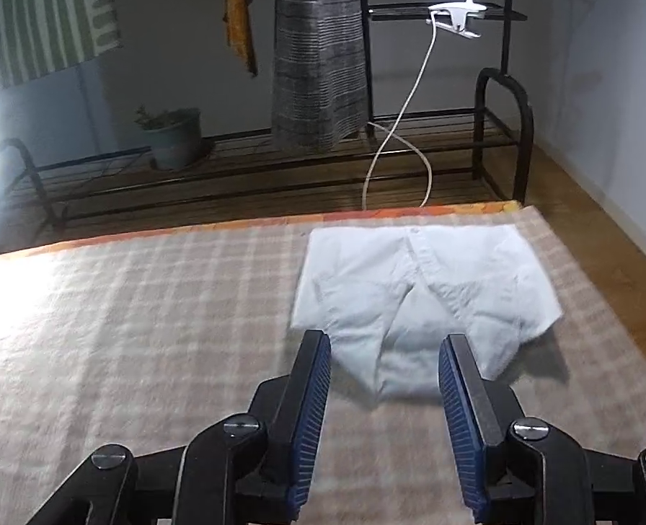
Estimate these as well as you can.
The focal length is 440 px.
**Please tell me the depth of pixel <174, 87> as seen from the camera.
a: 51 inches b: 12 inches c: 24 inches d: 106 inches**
a

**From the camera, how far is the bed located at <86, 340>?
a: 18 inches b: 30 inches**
a

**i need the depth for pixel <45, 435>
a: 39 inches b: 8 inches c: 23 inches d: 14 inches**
d

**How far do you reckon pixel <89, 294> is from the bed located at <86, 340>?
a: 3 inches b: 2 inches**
a

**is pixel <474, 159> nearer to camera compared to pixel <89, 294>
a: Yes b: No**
b

